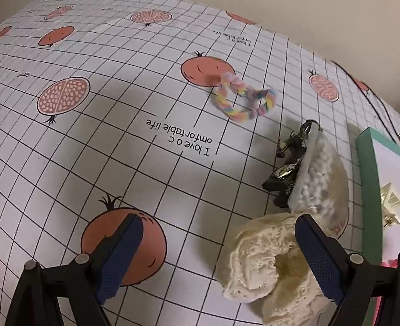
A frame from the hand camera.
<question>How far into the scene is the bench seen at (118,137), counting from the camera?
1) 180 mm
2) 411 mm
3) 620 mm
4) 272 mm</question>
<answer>1</answer>
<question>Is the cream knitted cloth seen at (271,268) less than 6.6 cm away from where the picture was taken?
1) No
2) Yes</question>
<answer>1</answer>
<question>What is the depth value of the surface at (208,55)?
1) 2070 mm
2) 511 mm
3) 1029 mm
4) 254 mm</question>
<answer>4</answer>
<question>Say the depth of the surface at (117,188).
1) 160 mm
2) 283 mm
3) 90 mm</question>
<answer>1</answer>
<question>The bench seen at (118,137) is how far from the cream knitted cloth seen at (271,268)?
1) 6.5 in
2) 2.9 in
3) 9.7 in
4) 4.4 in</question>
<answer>1</answer>
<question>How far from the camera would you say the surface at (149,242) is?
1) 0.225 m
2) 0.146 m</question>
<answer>2</answer>
